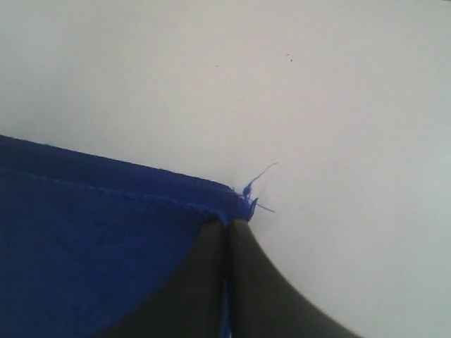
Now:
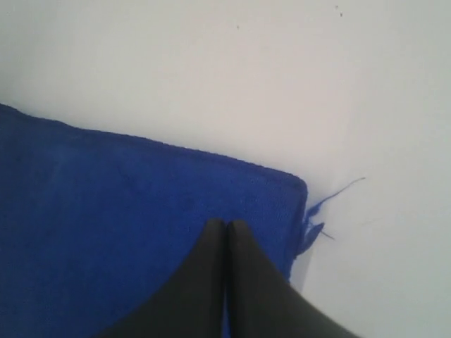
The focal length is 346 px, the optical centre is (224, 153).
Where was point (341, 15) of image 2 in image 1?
[291, 67]
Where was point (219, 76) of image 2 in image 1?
[205, 105]
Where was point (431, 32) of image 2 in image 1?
[350, 81]
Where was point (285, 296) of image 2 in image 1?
on the gripper
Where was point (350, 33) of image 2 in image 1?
[297, 79]
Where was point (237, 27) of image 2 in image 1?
[218, 72]
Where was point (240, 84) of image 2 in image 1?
[220, 111]
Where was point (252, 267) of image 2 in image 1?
on the gripper
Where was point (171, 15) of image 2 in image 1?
[169, 62]
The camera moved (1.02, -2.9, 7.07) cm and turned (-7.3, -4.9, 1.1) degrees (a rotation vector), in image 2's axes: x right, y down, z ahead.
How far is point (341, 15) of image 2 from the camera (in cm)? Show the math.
In image 1: (291, 67)
Lens distortion: small
Without the rotation = (291, 67) rotated by (7.3, 4.9, -1.1) degrees = (324, 14)
Shift in x = 324 − 341 = -17 px
Pixels from centre = 324 − 224 = 100 px
Depth = (focal length × move right − pixels from centre × move ahead) / shift = (346 × 1.02 − 100 × 7.07) / (-17) = (352.92 − 707) / (-17) = -354.08 / (-17) = 20.8 cm
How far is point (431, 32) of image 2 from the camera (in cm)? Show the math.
In image 1: (350, 81)
Lens distortion: small
Without the rotation = (350, 81) rotated by (7.3, 4.9, -1.1) degrees = (388, 27)
Shift in x = 388 − 431 = -43 px
Pixels from centre = 388 − 224 = 164 px
Depth = (focal length × move right − pixels from centre × move ahead) / shift = (346 × 1.02 − 164 × 7.07) / (-43) = (352.92 − 1159.48) / (-43) = -806.56 / (-43) = 18.8 cm
